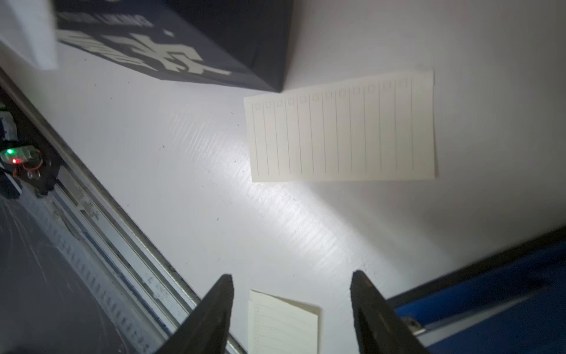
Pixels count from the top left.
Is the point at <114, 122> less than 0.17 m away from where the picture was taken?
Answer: no
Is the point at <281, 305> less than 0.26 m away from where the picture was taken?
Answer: yes
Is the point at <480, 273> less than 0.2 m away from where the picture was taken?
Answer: yes
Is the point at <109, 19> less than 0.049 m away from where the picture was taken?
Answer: no
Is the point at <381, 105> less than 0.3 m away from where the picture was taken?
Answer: yes
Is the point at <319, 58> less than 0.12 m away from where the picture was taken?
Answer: no
